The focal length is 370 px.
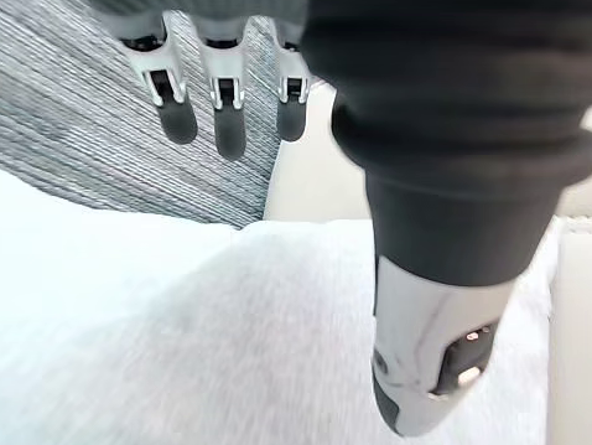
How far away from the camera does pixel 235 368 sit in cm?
11.3

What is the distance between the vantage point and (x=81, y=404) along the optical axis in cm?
9.0

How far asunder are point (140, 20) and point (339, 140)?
6.8 centimetres

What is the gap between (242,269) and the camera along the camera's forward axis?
5.27 inches

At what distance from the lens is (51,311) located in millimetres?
103

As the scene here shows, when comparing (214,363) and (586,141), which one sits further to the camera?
(214,363)

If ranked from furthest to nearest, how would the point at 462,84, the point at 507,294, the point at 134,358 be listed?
1. the point at 134,358
2. the point at 507,294
3. the point at 462,84

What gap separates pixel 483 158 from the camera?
0.06 meters

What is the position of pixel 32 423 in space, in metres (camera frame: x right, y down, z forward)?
(-0.061, 0.046, 0.085)

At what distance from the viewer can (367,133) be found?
0.06m

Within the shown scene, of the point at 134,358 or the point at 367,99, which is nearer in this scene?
the point at 367,99

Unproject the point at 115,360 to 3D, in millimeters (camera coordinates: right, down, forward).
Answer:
(-48, 37, 99)

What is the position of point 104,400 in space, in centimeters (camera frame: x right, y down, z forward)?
(-4.8, 4.5, 9.2)

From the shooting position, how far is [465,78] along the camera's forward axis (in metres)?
0.05

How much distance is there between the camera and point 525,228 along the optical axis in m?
0.06

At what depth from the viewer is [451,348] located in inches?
3.00

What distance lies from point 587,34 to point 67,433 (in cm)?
12.2

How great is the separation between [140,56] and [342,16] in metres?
0.10

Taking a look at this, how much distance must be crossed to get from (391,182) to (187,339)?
0.08 meters

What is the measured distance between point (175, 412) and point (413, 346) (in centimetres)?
6.5

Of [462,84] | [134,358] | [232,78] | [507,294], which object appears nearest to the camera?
[462,84]

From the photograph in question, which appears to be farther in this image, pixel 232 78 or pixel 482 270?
pixel 232 78
